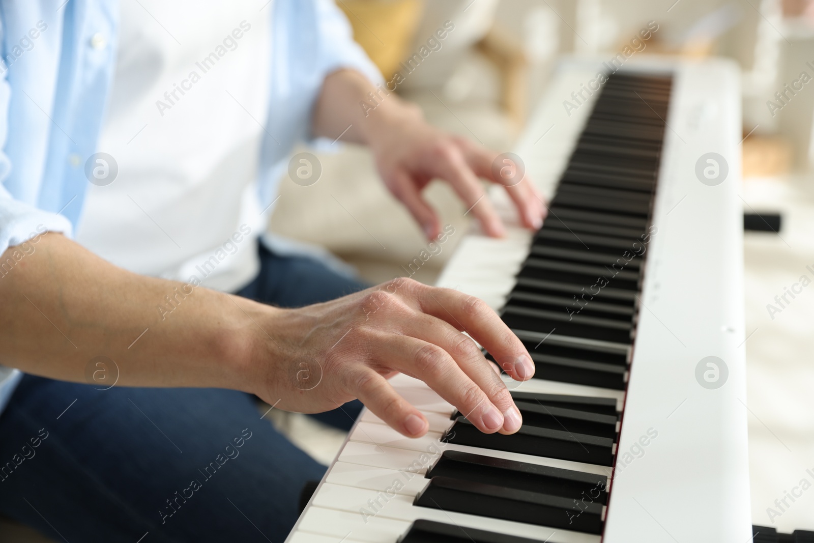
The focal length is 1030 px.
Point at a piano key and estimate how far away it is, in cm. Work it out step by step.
Location: (436, 445)
Edge pixels: (348, 438), (607, 469)
Size in the image = sqrt((607 - 348)**2 + (469 - 438)**2) = 261 px
Actual size ~ 13.9 cm
Depth = focal length * actual size / size in the image = 1030 * 13.9 / 261 = 54.9 cm
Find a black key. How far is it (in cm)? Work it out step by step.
Location: (511, 505)
Edge pixels: (418, 493), (604, 519)
Size in the image = sqrt((604 - 418)**2 + (519 - 493)**2) = 188 px
Actual size ~ 9.2 cm
Depth = focal length * actual size / size in the image = 1030 * 9.2 / 188 = 50.4 cm
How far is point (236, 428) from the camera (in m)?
0.739
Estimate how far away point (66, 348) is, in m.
0.584
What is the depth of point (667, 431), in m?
0.539
